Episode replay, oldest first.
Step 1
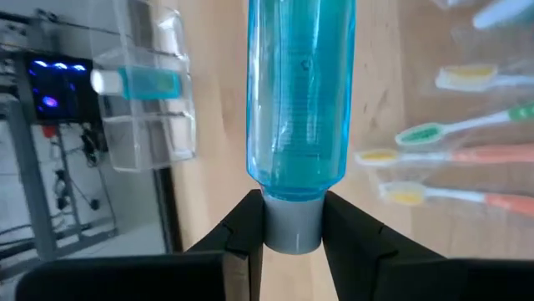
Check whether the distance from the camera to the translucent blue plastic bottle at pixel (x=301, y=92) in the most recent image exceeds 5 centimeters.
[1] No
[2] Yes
2
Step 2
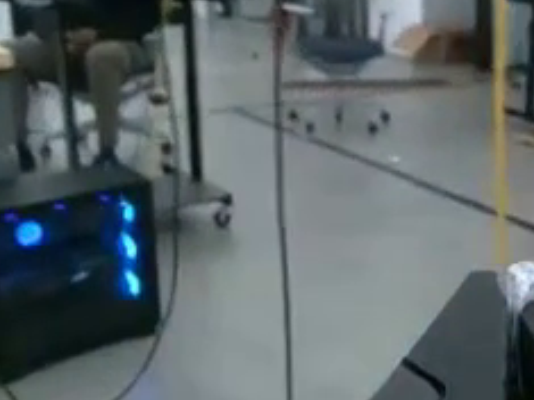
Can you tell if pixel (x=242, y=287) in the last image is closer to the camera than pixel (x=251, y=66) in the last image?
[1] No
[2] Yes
2
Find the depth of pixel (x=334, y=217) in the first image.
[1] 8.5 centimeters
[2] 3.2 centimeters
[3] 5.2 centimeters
1
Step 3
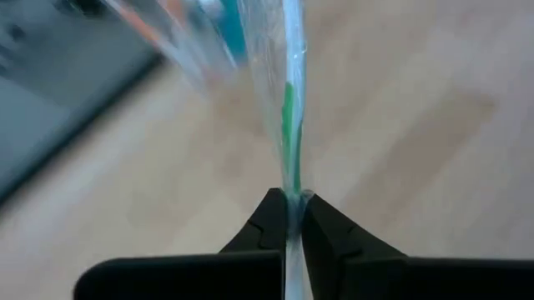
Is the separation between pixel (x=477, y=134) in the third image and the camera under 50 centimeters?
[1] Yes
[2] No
1
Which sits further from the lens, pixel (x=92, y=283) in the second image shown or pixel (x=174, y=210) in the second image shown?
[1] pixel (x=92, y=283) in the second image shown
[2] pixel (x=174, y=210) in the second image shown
2
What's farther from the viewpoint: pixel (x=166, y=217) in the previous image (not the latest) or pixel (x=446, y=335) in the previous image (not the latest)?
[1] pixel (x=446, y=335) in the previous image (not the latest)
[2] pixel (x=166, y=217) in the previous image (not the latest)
2
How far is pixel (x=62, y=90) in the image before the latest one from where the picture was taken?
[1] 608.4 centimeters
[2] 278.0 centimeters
2
